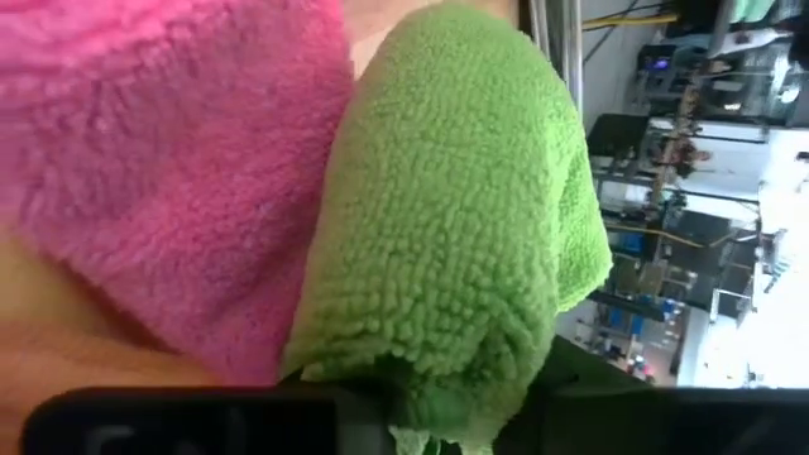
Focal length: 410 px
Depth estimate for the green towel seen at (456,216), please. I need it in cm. I'd say 8.0 cm.
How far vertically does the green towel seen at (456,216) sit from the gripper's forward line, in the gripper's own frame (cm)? Just 3.0 cm up.
